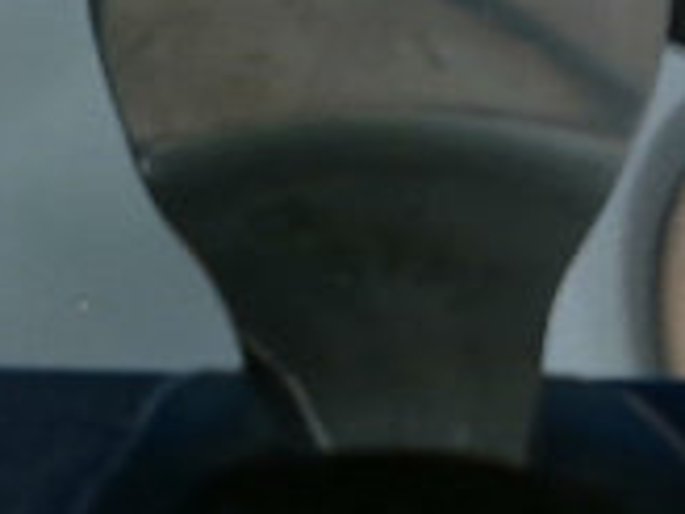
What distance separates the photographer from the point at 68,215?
0.587 feet

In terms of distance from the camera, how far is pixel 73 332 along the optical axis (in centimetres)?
17.6

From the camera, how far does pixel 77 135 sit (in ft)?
0.595

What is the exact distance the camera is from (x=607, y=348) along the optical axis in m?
0.208

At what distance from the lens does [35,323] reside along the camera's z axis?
17.4 centimetres

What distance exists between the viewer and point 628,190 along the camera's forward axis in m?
0.216

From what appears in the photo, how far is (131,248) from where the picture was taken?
181mm

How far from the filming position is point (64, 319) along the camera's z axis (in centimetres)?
17.6

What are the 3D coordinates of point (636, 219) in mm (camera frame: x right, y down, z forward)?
(49, -6, 216)

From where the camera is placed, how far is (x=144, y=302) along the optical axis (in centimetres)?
18.0
